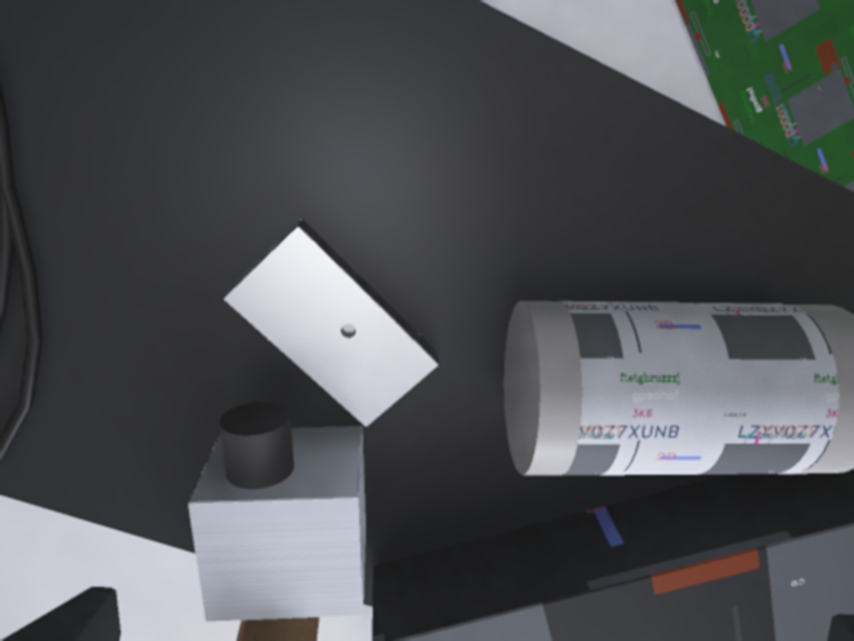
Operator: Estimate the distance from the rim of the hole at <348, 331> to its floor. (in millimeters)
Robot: 7 millimetres.
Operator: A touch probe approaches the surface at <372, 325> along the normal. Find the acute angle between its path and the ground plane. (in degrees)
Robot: 90 degrees.
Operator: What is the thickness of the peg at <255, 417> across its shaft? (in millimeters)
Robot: 28 millimetres.
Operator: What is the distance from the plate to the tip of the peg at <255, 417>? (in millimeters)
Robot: 24 millimetres.
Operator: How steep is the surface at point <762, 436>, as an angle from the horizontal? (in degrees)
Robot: 4 degrees.
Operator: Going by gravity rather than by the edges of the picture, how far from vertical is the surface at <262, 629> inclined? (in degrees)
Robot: 0 degrees.
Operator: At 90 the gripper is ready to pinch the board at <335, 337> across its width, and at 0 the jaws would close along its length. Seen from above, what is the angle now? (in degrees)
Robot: 46 degrees.
